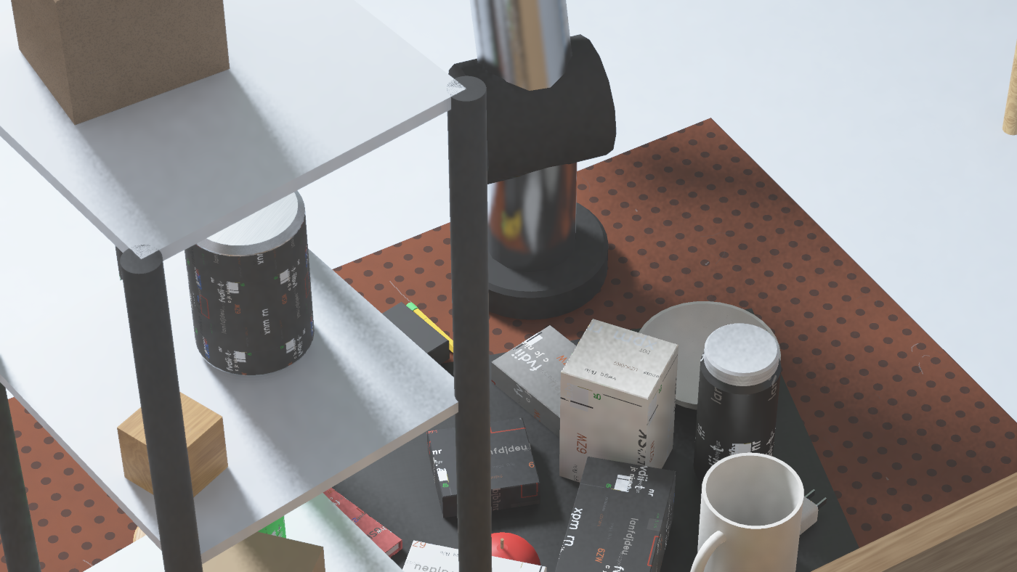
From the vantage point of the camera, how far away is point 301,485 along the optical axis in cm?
157.2

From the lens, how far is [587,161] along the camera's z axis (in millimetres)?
3786

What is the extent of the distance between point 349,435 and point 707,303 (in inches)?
31.01

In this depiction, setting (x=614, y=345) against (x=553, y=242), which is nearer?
(x=614, y=345)

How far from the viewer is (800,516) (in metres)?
2.092

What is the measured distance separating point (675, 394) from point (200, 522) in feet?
2.669

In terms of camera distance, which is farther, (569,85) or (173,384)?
(569,85)

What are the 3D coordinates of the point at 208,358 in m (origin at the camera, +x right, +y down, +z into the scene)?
(-0.184, 0.045, 1.636)

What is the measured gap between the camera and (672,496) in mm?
2166

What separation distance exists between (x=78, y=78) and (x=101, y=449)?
0.898ft

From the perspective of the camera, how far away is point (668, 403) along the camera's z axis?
2.197 m

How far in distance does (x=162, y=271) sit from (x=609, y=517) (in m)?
0.828

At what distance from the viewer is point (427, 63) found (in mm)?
1474

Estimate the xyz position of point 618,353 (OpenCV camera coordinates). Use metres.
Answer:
(0.089, 0.055, 2.164)

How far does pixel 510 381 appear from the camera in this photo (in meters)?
2.288

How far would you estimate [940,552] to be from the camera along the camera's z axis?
149.0 cm

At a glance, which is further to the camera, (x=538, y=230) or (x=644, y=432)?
(x=538, y=230)
